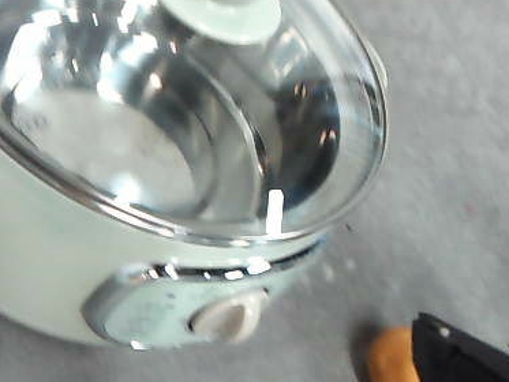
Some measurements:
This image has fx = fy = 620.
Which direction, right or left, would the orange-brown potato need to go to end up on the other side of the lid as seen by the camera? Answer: left
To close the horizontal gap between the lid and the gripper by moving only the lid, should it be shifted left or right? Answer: right
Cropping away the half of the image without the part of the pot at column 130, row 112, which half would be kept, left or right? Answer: left
